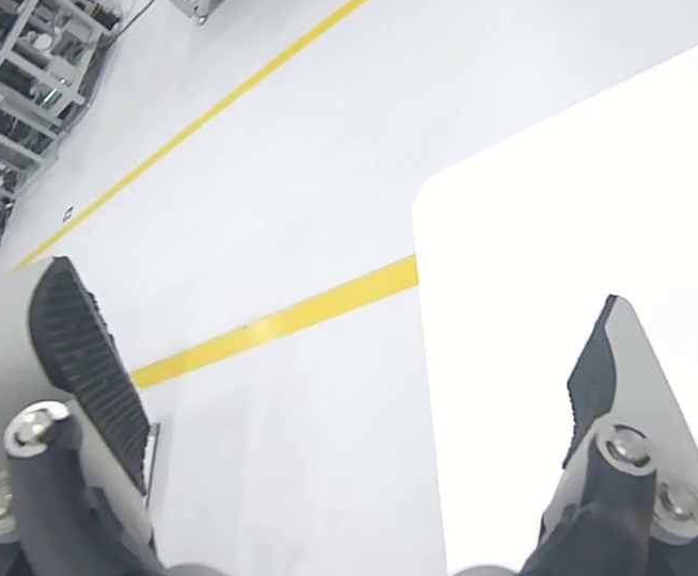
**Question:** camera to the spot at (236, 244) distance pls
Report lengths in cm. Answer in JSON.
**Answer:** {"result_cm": 202.0}

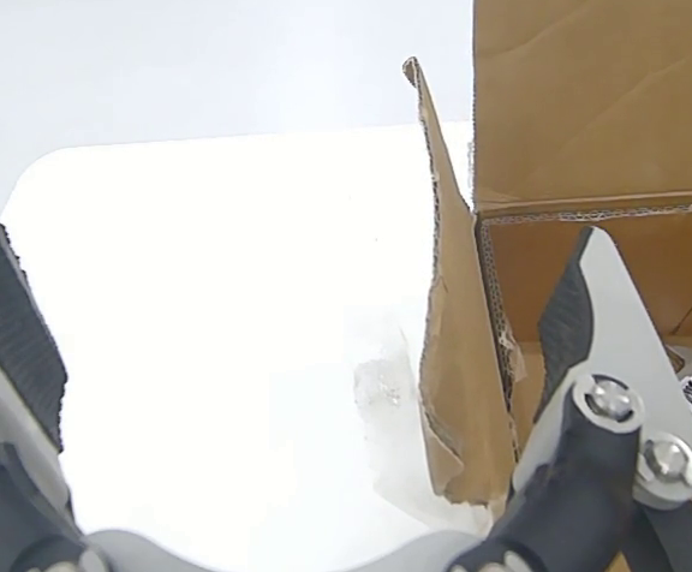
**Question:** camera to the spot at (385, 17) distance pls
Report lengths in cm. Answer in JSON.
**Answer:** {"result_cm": 164.8}

